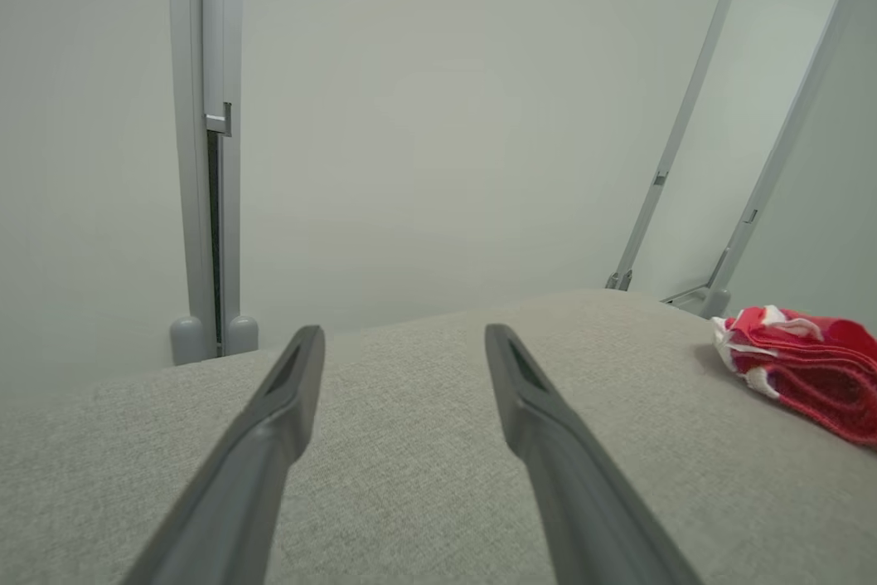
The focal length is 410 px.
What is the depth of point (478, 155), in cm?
67.7
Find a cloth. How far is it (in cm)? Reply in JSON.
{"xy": [806, 358], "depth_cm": 29.8}
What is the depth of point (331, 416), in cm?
22.6
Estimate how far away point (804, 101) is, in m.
0.876
